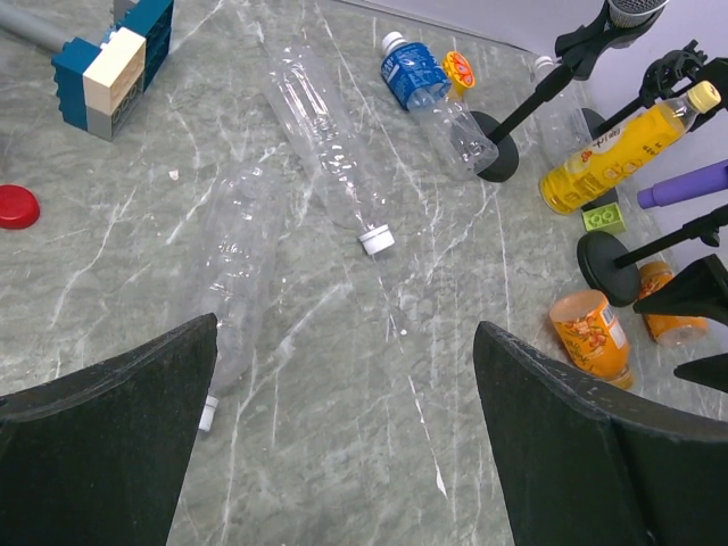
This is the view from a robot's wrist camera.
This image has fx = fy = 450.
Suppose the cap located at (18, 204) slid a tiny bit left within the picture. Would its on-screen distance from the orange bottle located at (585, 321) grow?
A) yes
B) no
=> A) yes
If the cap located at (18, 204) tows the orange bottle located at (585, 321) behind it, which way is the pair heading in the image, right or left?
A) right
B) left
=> B) left
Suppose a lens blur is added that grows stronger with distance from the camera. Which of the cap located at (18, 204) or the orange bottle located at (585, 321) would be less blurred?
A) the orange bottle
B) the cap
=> B) the cap
